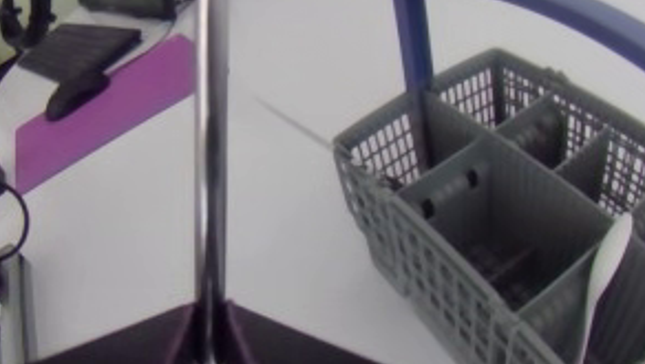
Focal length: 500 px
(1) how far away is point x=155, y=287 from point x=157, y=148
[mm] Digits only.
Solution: 224
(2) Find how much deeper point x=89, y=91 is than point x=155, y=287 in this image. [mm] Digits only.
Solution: 329
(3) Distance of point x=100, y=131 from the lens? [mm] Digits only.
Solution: 665
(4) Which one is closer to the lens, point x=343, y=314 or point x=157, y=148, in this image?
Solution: point x=343, y=314
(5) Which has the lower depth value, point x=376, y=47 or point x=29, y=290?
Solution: point x=29, y=290
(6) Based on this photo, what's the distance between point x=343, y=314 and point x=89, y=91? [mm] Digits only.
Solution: 607
